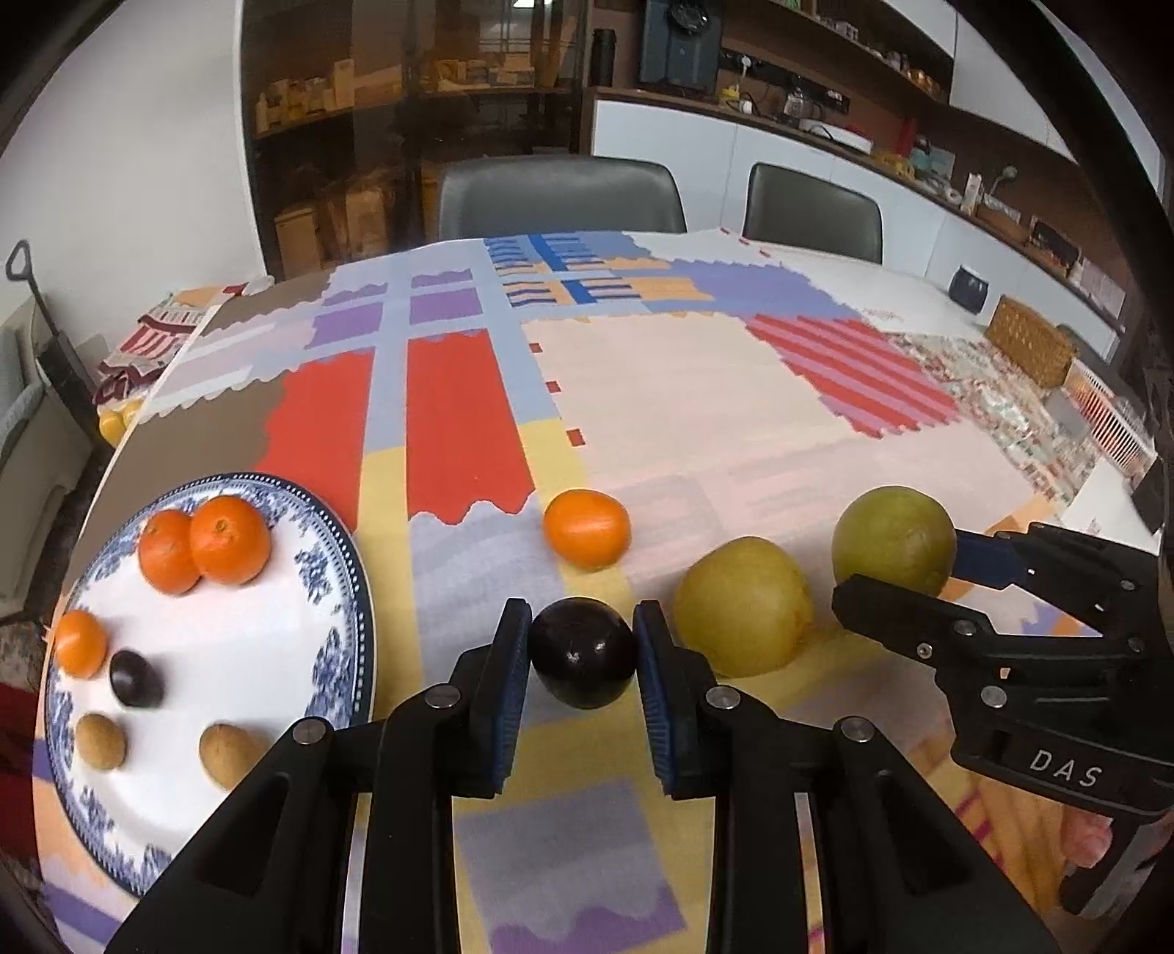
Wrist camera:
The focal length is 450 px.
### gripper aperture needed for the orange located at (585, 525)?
3.5cm

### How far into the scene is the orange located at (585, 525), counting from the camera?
17.0cm

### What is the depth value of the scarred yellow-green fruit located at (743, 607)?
12.8cm

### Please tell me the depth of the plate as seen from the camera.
14.1cm

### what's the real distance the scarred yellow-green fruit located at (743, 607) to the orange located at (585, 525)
6.8cm

